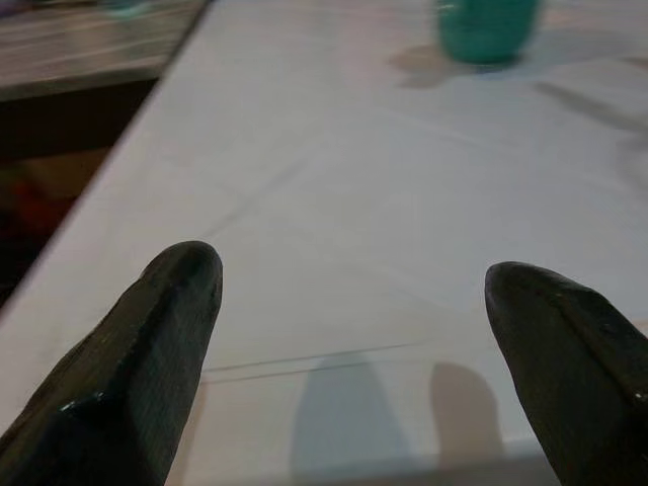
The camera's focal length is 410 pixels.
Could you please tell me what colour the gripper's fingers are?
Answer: Black or very dark grey.
Looking at this photo, what's the depth of the mug at (486, 28)? No need to be exact. Tell me briefly.
Answer: Approximately 0.28m.
Judging by depth only, is point (177, 98) nearer to the viewer than point (338, 238)?
Answer: no
From the mug at (486, 28), how far is point (222, 386)? No need to be exact. Tell me briefly.
Answer: Estimated: 0.29m.
Point (337, 368) — depth? No need to be exact. Tell me briefly.
Answer: About 0.13m.
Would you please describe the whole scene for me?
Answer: Two dark gripper fingers reach in from the lower left and lower right over a smooth white surface, where shadows and a few faint lines can be seen. A blurry green, cup-like object stands near the top, partly cut off by the edge of the photo. Beyond the surface's left edge there is a dark area and part of another, greyish-brown surface.
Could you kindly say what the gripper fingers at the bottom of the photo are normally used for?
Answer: Grasping and holding objects.
